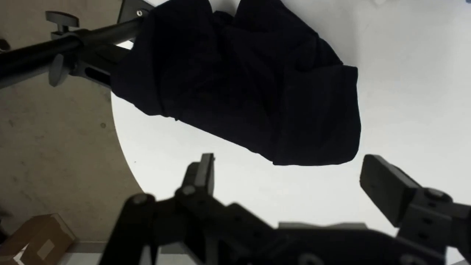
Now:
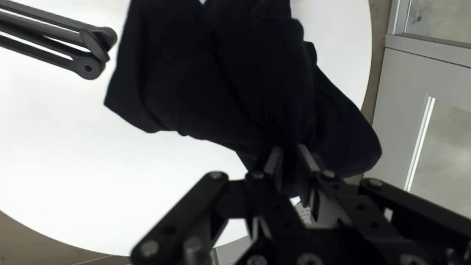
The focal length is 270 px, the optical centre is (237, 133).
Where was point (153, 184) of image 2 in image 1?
[282, 211]
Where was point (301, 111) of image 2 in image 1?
moved
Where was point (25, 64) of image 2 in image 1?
hidden
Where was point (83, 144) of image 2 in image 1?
[227, 167]
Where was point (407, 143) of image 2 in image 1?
out of view
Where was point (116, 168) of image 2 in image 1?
[251, 191]
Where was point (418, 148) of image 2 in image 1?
out of view
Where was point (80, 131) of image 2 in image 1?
[226, 157]
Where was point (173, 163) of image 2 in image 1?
[305, 196]
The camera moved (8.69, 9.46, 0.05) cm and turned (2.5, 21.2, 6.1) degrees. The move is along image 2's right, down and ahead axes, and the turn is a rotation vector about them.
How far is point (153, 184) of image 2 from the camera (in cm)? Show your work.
In image 1: (282, 211)
Lens distortion: small
Corrected for the turn = (282, 211) rotated by (-2.5, -21.2, -6.1) degrees = (190, 224)
Disparity in y = 224 - 184 = 40 px
Pixels from centre = 224 - 133 = 91 px
Depth = (focal length · move down - pixels from centre · move ahead) / disparity = (270 · 9.46 - 91 · 0.05) / 40 = (2554.2 - 4.55) / 40 = 2549.65 / 40 = 63.7 cm
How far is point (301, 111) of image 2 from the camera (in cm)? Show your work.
In image 1: it moved, so can't triangulate
Depth ≈ 17.2 cm
